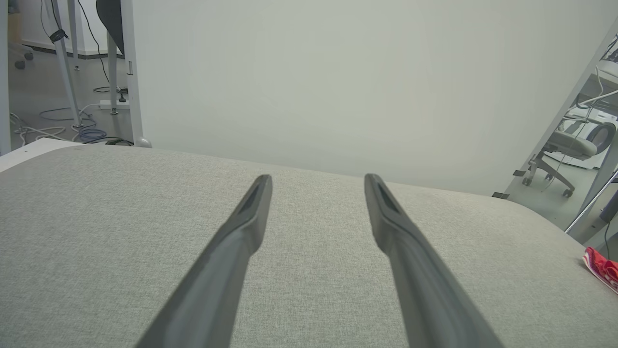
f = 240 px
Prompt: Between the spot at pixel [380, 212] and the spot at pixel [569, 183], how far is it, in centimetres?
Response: 284.6

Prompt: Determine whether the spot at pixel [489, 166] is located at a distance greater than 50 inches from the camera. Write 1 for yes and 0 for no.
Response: 0

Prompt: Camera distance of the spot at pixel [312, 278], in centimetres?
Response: 25.3

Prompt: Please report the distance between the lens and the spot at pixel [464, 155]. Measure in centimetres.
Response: 73.4

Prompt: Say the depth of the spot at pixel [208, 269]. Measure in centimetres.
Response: 6.3

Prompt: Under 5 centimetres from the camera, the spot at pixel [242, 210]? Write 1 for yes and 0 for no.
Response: 0

